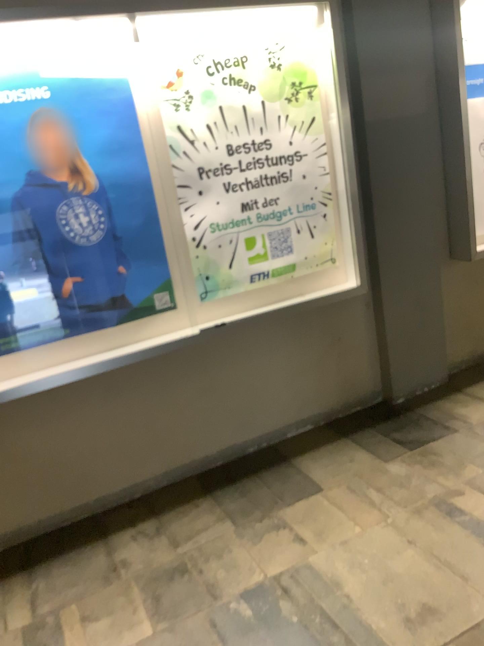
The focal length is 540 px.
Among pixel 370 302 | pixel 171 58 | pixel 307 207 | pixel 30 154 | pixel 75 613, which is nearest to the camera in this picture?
pixel 75 613

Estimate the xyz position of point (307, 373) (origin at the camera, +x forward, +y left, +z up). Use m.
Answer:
(3.08, -0.38, -0.33)

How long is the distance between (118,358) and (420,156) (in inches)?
79.3

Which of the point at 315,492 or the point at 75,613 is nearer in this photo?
the point at 75,613

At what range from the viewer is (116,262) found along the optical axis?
2.47 metres

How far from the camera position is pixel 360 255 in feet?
9.86

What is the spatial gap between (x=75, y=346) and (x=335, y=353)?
1.46m

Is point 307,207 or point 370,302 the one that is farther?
point 370,302

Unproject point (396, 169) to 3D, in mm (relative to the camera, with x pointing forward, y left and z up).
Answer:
(3006, -857, 811)

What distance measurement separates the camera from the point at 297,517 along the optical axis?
2.37 metres

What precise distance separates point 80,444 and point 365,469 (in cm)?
137

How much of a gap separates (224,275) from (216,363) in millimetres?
466

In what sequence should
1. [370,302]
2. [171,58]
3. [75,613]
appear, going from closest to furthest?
[75,613] → [171,58] → [370,302]

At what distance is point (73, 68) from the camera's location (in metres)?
2.25

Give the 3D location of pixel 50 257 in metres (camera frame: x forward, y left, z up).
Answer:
(2.35, 0.82, 0.25)

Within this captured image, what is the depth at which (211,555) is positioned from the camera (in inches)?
87.6

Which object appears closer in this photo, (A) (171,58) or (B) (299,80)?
(A) (171,58)

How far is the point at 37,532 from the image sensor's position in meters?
2.55

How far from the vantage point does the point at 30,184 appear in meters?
2.27

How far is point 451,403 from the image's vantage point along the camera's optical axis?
314cm

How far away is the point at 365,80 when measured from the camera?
2824mm

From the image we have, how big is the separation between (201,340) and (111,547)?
103cm

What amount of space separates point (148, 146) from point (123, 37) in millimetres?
442
